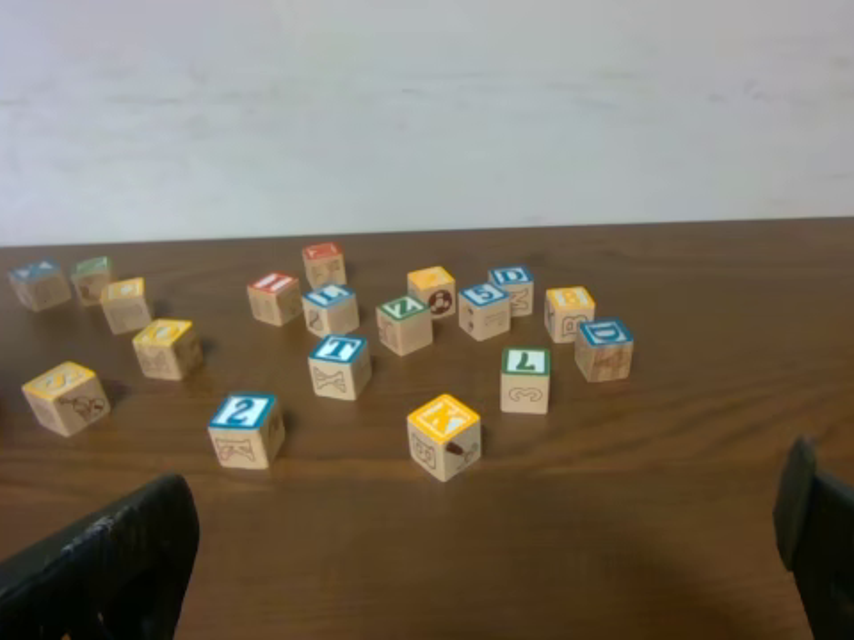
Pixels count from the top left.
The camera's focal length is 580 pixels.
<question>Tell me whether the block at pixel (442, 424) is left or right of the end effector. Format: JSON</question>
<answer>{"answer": "left"}</answer>
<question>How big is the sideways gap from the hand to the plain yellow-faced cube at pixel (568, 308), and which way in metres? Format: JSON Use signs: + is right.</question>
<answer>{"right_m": 0.06}</answer>
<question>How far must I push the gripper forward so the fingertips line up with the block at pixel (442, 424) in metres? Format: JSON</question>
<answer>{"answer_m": 0.19}</answer>
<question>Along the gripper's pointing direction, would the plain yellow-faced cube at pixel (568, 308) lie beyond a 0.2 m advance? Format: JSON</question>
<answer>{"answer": true}</answer>
